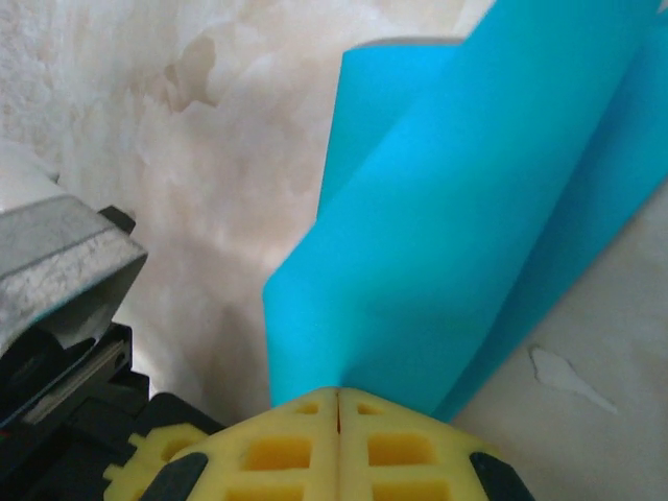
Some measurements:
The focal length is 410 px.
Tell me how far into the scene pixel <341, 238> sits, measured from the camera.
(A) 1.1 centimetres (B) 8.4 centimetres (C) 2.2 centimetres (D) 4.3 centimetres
B
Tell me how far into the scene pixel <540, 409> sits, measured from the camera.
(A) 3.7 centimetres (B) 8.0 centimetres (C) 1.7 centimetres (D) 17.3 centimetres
B
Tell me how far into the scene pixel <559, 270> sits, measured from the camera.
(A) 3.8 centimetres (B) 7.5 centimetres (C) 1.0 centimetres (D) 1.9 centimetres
B
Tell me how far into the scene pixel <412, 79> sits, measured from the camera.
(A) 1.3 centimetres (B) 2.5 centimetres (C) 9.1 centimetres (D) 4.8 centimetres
C
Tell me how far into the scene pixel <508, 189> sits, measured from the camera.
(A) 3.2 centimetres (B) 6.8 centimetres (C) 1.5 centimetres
B
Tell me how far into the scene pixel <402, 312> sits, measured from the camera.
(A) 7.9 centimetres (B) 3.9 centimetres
A
